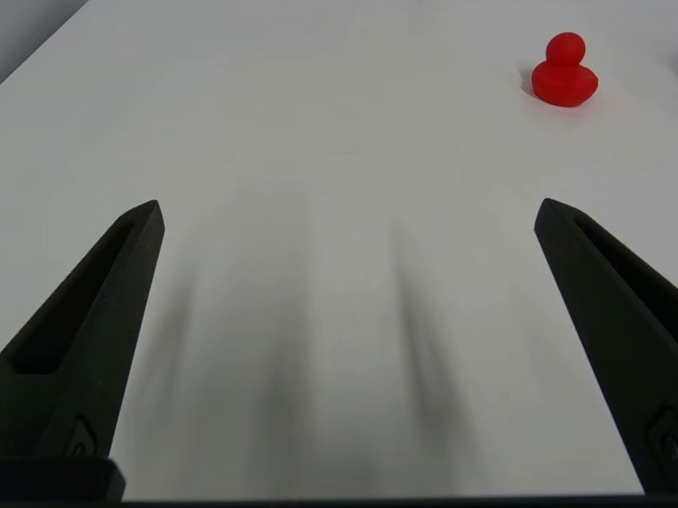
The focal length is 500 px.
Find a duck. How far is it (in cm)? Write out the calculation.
Pixel: (563, 74)
Edges: (545, 59), (597, 88)
Span in the image = sqrt((597 - 545)**2 + (88 - 59)**2) = 60 px
Real span ~ 4.3 cm
Depth = focal length * real span / span in the image = 500 * 4.3 / 60 = 35.8 cm
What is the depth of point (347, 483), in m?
0.17
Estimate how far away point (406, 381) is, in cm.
20.1
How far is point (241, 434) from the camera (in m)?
0.19
